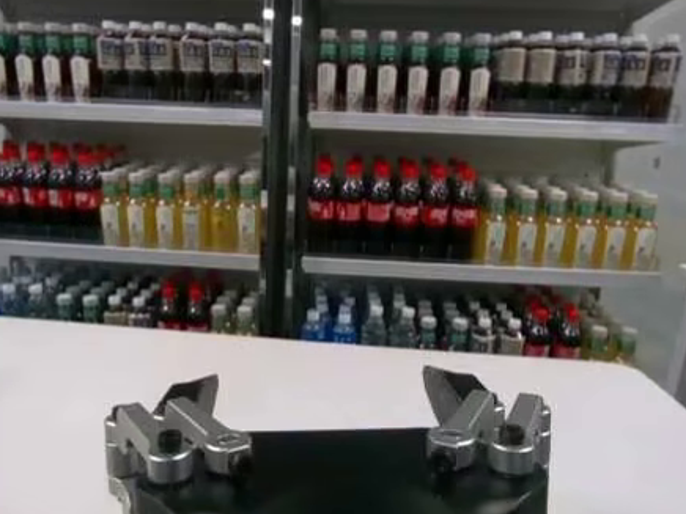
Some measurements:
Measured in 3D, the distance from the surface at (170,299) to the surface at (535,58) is 1.09m.
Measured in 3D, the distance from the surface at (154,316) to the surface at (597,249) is 1.14m.
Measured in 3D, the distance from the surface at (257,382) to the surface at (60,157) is 1.12m.
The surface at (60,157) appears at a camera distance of 1.32m.
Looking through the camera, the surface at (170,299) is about 1.37m away.
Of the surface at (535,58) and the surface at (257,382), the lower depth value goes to the surface at (257,382).
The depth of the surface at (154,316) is 1.37m.
